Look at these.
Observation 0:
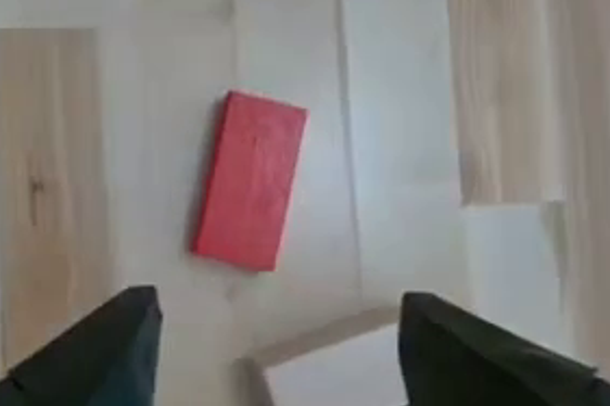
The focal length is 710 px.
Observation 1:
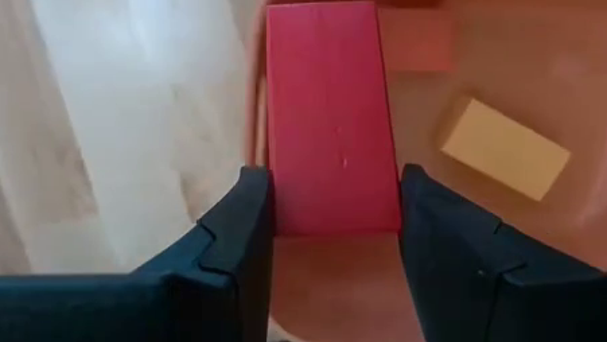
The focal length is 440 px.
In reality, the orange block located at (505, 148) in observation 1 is 1.1 inches wide.
